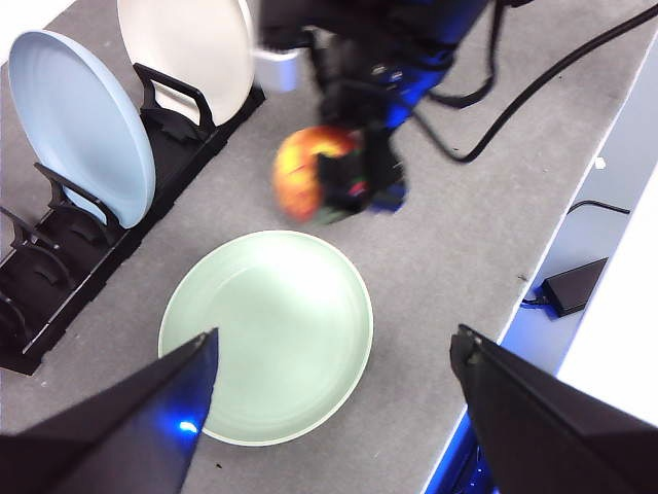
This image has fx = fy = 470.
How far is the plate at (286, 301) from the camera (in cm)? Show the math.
True size ≈ 19.6 cm
Opposite edges: (220, 248), (322, 422)
Apparent size = √((322 − 220)² + (422 − 248)²) = 202 px
Distance = focal length × true size / apparent size = 470 × 19.6 / 202 = 45.6 cm
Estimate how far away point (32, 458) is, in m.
0.062
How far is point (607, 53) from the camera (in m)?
0.545
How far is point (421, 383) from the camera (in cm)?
41.2
